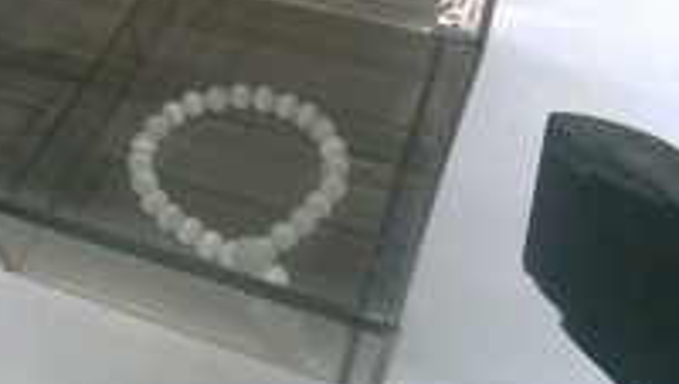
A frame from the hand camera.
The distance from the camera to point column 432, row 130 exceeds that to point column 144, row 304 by 2.1 centimeters.
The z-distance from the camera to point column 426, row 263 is 24.4 centimeters.
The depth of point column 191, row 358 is 21.6 centimeters.
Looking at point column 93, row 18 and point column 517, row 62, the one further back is point column 517, row 62.
